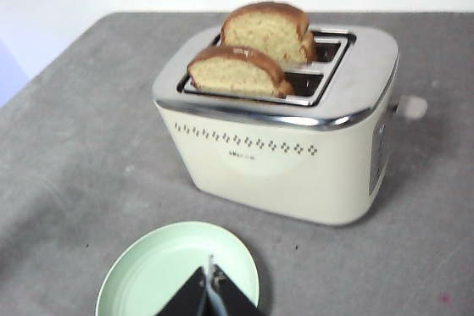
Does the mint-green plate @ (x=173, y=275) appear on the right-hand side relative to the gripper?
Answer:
No.
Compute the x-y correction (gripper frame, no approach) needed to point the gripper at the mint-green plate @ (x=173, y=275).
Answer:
Move the gripper 4.5 cm to the left and 19.2 cm down.
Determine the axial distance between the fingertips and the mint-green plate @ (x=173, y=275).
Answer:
About 30.5 cm along the axis.
